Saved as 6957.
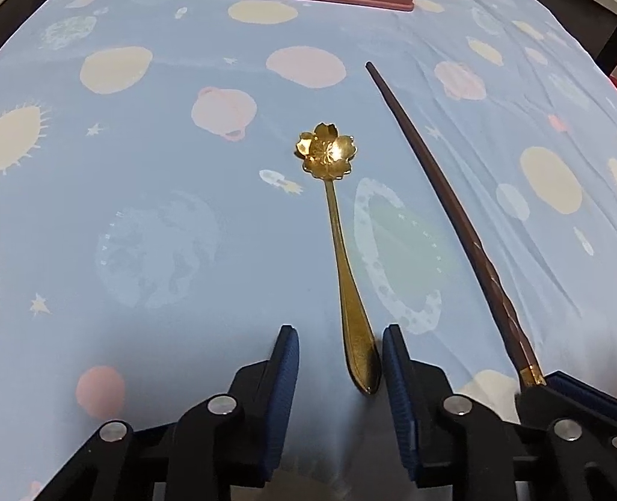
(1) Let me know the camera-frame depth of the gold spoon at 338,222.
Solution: 6.1 inches
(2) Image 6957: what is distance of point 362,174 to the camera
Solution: 6.7 inches
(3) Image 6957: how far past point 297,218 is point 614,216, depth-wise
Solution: 1.5 inches
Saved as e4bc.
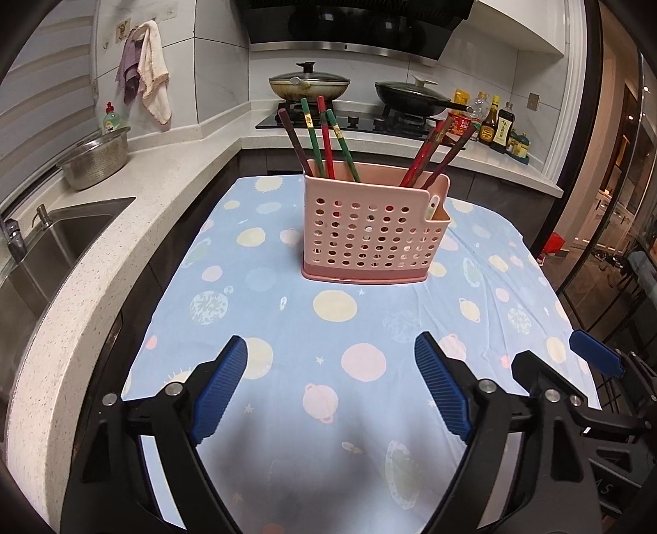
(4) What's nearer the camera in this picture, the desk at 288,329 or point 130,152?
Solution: the desk at 288,329
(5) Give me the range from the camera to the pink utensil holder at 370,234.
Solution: 11.4 inches
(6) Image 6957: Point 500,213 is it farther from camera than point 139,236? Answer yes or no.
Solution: yes
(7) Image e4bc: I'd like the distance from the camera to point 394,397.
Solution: 9.0 inches
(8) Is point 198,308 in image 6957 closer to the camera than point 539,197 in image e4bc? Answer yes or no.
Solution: yes
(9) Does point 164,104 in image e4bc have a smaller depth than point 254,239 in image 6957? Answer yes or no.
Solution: no
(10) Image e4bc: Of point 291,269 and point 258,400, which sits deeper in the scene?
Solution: point 291,269
